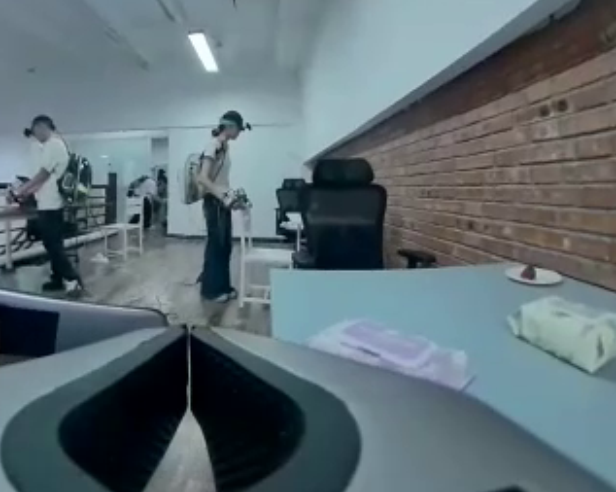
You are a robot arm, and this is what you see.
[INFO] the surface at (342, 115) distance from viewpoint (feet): 7.7
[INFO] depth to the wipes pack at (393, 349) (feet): 1.0
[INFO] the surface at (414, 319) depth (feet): 1.8
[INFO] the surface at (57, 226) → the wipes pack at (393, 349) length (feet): 8.6
